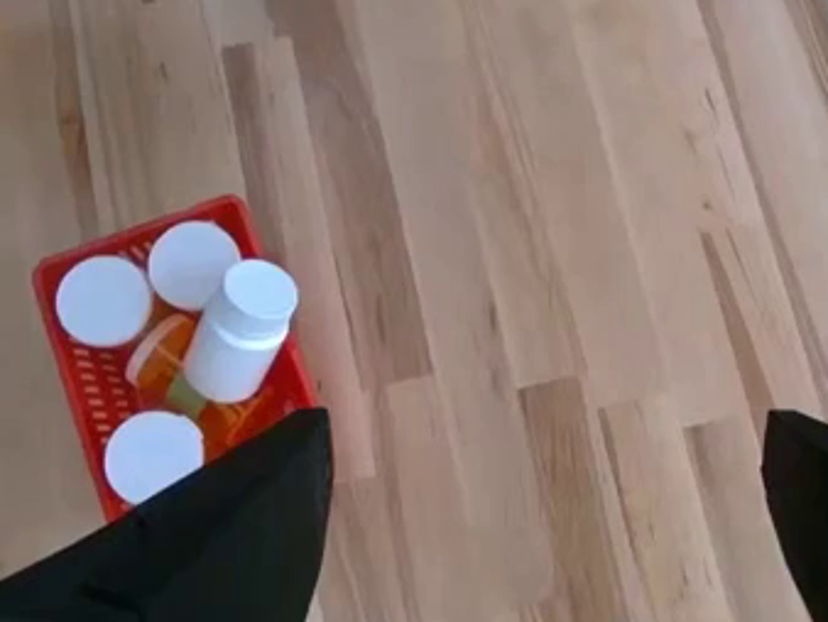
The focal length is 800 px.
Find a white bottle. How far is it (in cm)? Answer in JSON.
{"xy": [243, 326], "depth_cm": 37.1}
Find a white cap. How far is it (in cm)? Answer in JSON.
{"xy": [194, 251], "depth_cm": 40.0}
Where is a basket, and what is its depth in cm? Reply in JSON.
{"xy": [104, 397], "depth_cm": 40.1}
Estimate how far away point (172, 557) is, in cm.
6.5
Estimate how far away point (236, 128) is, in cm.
48.8
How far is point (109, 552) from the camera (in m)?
0.066
